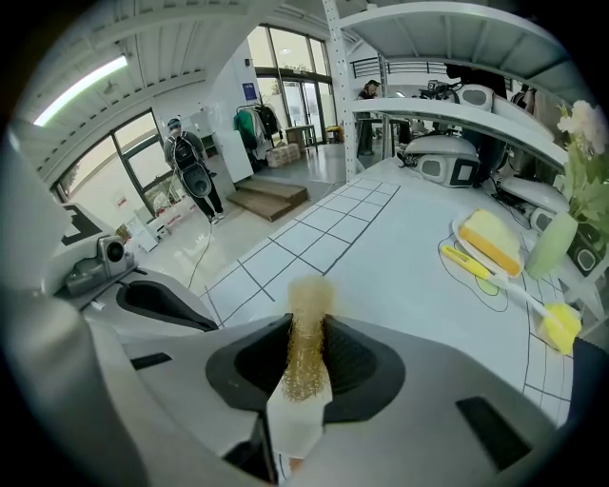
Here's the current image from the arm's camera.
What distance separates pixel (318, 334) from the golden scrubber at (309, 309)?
approx. 1.9 cm
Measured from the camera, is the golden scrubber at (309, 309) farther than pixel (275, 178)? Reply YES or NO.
NO
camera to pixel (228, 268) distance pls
approx. 22.2 cm
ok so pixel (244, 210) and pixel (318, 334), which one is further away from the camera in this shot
pixel (244, 210)
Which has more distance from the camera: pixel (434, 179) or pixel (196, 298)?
pixel (434, 179)
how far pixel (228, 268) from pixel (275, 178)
approx. 240.6 cm
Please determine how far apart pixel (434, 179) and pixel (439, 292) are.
approx. 73.7 cm
